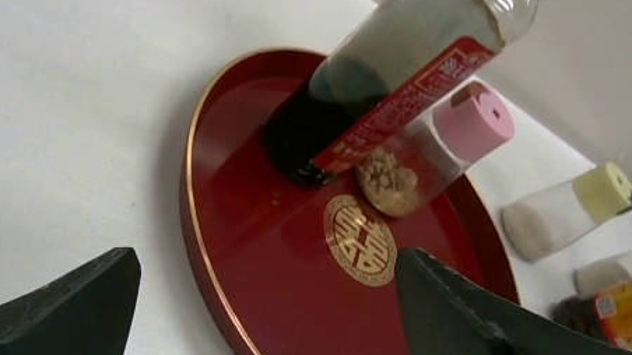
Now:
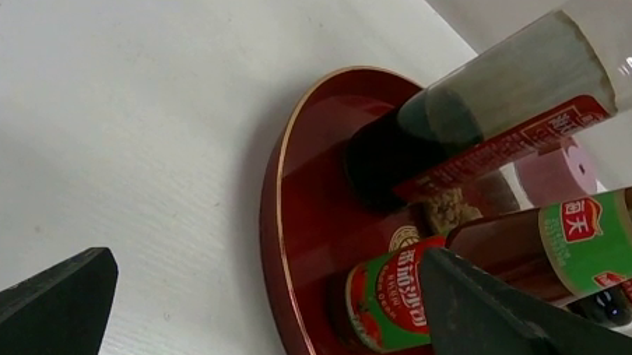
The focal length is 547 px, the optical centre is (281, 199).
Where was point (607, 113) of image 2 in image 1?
[491, 51]
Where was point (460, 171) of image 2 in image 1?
[371, 132]
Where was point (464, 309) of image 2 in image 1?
on the gripper
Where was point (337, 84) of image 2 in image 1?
[248, 69]
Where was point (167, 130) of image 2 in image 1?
[70, 140]
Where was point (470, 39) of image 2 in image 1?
hidden
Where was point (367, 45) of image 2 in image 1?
[280, 27]
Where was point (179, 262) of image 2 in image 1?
hidden
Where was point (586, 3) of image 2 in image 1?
out of view
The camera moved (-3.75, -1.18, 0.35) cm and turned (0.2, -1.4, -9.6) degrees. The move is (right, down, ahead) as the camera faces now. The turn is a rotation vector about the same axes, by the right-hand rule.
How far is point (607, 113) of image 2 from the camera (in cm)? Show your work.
Match in image 1: (491, 51)
Lens distortion: small
Without the rotation = (491, 51) rotated by (-0.2, 1.4, 9.6) degrees = (528, 90)
Parallax in x = 528 - 607 = -79 px
Pixels from centre = 528 - 281 = 247 px
Depth = (focal length × move right - pixels from centre × move ahead) / parallax = (547 × (-3.75) - 247 × 0.35) / (-79) = (-2051.25 - 86.45) / (-79) = -2137.7 / (-79) = 27.1 cm
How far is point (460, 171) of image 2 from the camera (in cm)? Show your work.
Match in image 1: (371, 132)
Lens distortion: small
Without the rotation = (371, 132) rotated by (-0.2, 1.4, 9.6) degrees = (395, 151)
Parallax in x = 395 - 460 = -65 px
Pixels from centre = 395 - 281 = 114 px
Depth = (focal length × move right - pixels from centre × move ahead) / parallax = (547 × (-3.75) - 114 × 0.35) / (-65) = (-2051.25 - 39.9) / (-65) = -2091.15 / (-65) = 32.2 cm
